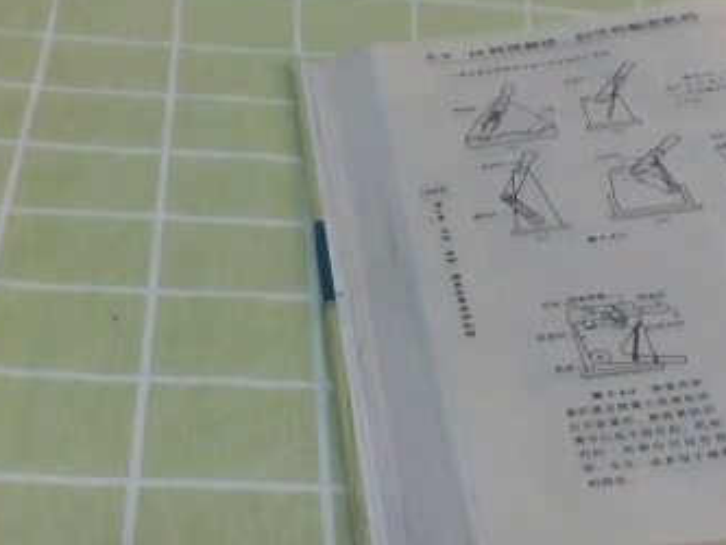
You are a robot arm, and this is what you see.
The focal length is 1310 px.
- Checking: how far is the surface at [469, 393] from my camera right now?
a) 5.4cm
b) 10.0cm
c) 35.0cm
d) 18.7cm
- c)
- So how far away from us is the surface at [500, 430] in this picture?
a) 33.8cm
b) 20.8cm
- a)
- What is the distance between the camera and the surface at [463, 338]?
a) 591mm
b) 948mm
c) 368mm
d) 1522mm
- c)
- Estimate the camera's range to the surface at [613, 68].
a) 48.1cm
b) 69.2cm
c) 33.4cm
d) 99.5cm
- a)
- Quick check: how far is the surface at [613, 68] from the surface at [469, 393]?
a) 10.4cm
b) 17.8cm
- b)
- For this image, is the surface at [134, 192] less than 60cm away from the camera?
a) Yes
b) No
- a)
